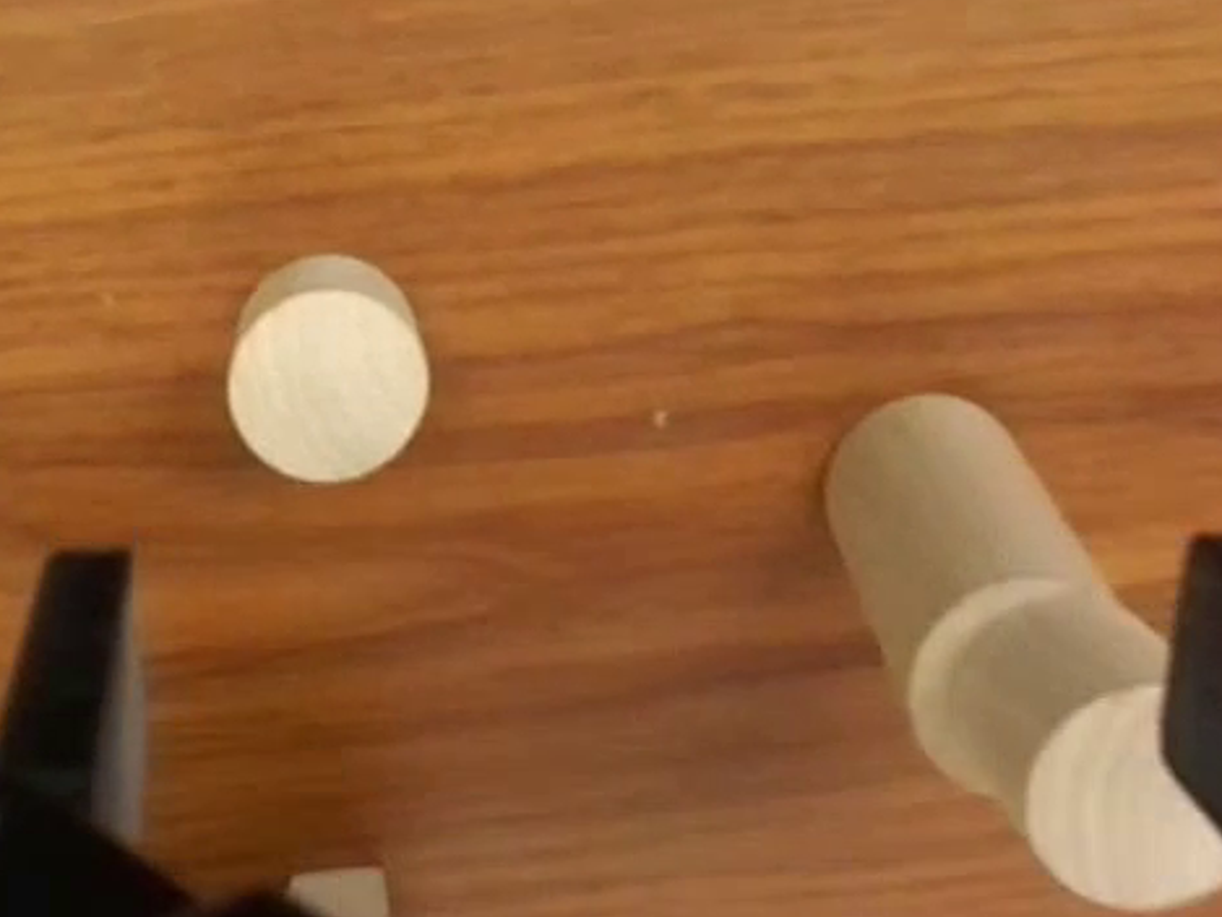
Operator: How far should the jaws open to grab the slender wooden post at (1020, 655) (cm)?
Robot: 3.2 centimeters
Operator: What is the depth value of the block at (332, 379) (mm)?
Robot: 275 millimeters
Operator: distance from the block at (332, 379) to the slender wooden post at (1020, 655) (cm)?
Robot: 10.0 centimeters
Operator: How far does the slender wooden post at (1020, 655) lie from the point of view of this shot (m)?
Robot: 0.240 meters
